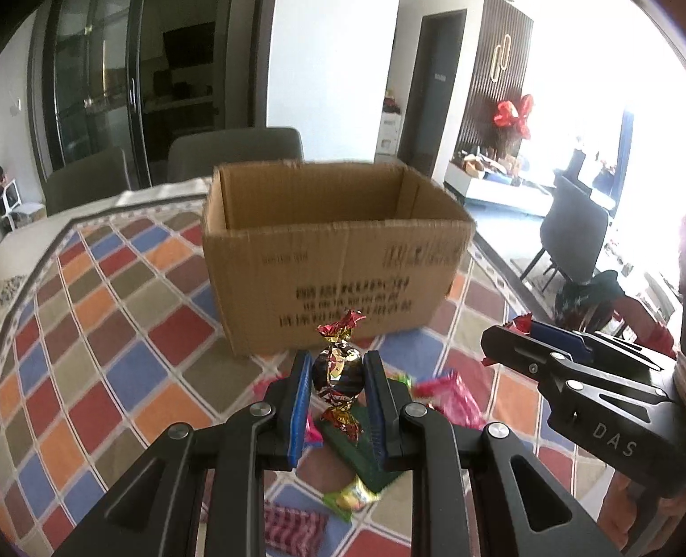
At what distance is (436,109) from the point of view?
253.7 centimetres

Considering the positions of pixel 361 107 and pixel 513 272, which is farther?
pixel 361 107

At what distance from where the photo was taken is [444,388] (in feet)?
0.814

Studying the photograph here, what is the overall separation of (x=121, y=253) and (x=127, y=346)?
0.213m

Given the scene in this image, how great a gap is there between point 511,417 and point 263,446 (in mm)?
292

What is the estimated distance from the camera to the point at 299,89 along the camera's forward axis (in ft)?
3.572

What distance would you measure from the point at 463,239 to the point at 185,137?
0.701 m

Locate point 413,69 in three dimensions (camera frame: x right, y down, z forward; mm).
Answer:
(870, -2580, 2572)

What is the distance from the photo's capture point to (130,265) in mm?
340

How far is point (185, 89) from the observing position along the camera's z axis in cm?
226.7

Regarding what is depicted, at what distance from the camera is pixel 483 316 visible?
13.79 inches

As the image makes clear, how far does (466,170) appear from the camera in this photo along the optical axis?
2.089 m

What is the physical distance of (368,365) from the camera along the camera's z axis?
0.106 m

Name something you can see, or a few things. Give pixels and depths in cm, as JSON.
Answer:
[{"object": "dark foil candy", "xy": [336, 375], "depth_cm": 10.7}, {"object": "green pack", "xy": [363, 450], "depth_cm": 19.7}, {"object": "bench", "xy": [117, 342], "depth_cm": 24.1}, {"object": "open box", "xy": [335, 249], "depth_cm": 19.6}, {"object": "pink packet", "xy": [452, 395], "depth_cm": 23.9}]

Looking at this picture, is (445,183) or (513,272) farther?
(445,183)

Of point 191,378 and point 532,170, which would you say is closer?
point 191,378

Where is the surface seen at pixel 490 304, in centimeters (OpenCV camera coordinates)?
(22.2, 3.8, 37.0)

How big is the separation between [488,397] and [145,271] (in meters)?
0.488
